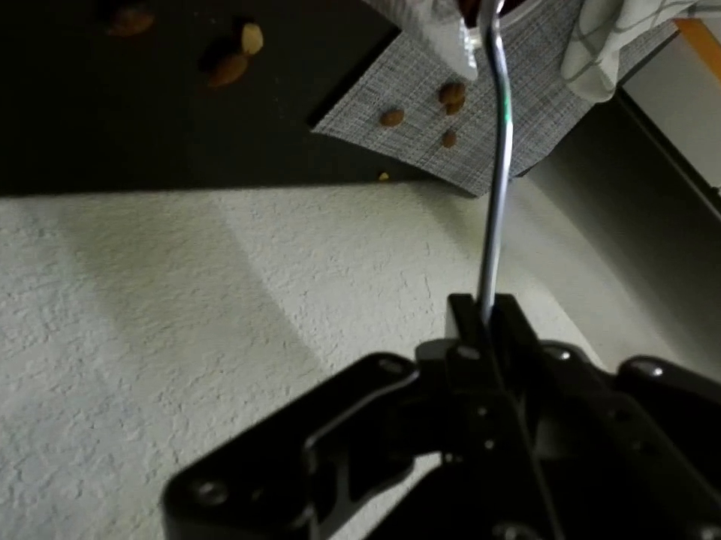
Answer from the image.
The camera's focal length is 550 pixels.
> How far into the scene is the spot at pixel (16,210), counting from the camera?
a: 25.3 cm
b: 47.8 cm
a
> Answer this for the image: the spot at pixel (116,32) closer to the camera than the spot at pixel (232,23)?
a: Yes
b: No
a
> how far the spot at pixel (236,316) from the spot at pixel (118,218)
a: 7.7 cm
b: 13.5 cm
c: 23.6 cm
a
